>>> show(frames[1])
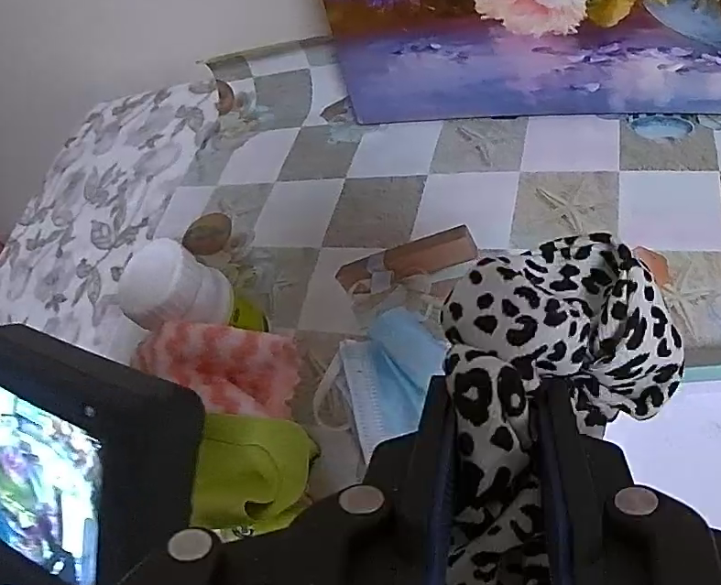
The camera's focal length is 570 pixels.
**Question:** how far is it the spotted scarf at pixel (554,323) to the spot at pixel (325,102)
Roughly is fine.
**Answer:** 419 millimeters

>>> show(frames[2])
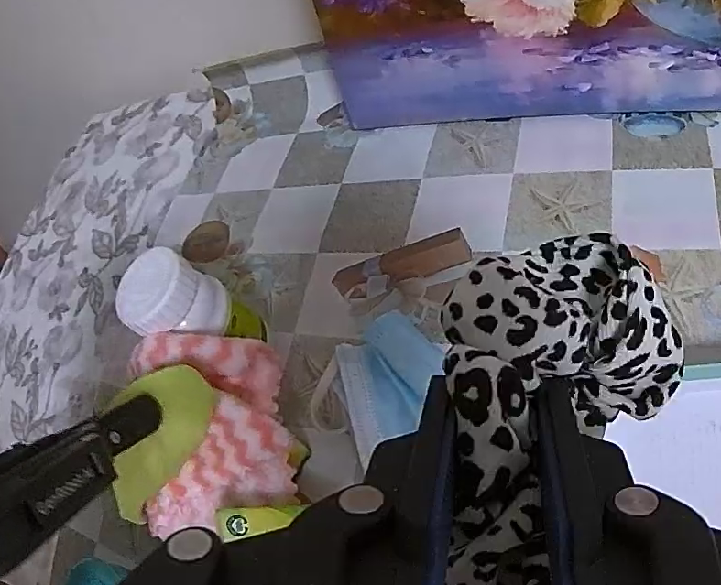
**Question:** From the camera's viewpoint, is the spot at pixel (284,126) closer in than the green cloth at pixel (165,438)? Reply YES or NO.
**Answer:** NO

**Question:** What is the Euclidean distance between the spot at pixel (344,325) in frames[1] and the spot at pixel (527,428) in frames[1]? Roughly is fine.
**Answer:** 262 millimeters

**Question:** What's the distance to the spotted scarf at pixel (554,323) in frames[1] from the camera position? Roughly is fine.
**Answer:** 109 millimeters

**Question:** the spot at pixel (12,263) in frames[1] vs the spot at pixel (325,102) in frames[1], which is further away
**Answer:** the spot at pixel (12,263) in frames[1]

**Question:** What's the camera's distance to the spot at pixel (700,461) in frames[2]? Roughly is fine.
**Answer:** 227 millimeters

